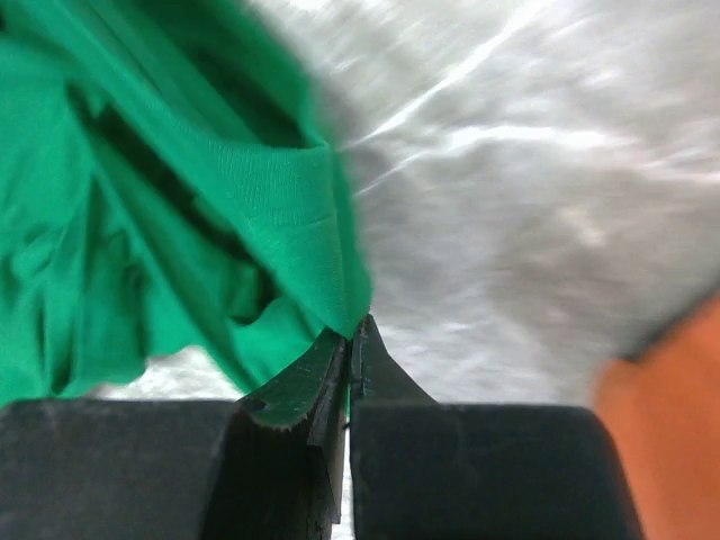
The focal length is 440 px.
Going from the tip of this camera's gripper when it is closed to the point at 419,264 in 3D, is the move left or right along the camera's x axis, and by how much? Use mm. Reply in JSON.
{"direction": "right", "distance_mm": 32}

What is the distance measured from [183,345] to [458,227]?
170mm

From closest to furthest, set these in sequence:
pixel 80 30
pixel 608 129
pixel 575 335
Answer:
pixel 80 30, pixel 608 129, pixel 575 335

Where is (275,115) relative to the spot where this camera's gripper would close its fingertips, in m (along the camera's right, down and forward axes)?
(-0.039, -0.090, 0.057)

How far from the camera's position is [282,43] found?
196mm

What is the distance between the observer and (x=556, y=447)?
0.103ft

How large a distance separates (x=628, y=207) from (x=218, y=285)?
214 millimetres

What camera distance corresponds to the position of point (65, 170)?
0.215 m

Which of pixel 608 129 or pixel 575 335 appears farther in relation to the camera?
pixel 575 335

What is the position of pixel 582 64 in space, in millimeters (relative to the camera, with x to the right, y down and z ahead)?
(96, -92, 198)

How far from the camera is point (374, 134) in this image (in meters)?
0.212

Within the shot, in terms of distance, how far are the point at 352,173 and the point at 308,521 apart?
6.88 inches

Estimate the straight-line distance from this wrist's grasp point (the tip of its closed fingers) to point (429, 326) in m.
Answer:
0.114

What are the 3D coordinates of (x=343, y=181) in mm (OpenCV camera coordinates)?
(-13, -43, 222)

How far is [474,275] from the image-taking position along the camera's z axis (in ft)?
0.792

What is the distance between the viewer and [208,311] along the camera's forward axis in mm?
234

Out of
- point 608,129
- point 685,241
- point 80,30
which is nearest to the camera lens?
point 80,30

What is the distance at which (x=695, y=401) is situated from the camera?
0.196 m

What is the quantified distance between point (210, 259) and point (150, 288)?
0.047 metres

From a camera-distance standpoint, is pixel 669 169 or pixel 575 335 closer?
pixel 669 169

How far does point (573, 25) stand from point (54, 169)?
25.2cm

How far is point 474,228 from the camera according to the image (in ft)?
0.756

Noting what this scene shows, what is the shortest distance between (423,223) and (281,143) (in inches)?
3.18

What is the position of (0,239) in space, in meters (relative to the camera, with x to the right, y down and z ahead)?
(-0.196, -0.015, 0.233)

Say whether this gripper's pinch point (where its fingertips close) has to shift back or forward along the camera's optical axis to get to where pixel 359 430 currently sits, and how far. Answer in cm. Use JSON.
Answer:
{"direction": "back", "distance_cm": 11.7}

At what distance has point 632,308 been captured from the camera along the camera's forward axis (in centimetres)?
24.8
